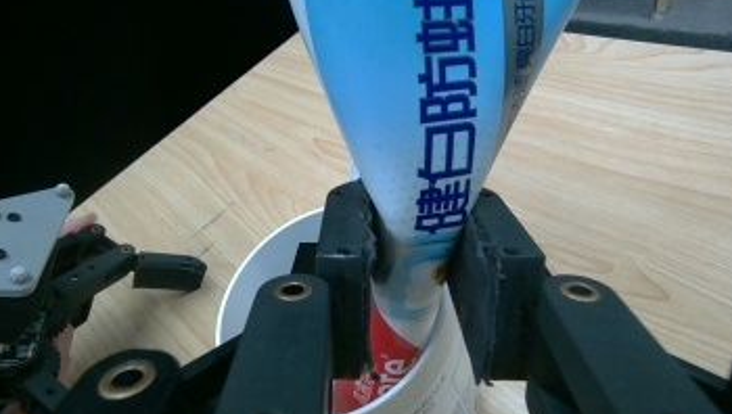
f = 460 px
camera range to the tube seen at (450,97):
6.4 cm
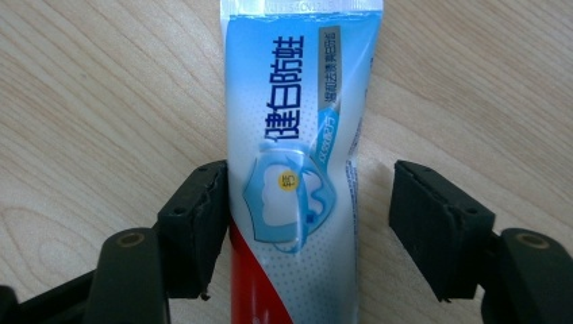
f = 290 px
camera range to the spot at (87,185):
11.2 cm
